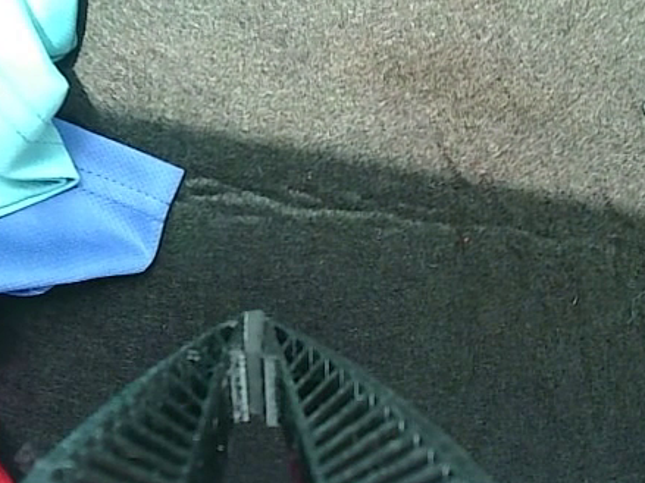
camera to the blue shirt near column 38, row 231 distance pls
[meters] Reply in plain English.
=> In this image, the depth of the blue shirt near column 38, row 231 is roughly 0.219 meters.
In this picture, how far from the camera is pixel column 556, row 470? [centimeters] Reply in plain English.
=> The distance from the camera to pixel column 556, row 470 is 25.9 centimeters.
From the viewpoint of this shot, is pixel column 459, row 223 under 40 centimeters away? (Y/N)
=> Y.
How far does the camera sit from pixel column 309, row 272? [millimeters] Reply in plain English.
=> Pixel column 309, row 272 appears at a camera distance of 241 millimeters.
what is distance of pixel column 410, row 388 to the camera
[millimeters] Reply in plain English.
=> The distance from the camera to pixel column 410, row 388 is 252 millimeters.
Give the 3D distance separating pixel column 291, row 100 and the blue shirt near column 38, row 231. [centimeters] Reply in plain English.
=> Measured in 3D, the distance from pixel column 291, row 100 to the blue shirt near column 38, row 231 is 9.4 centimeters.
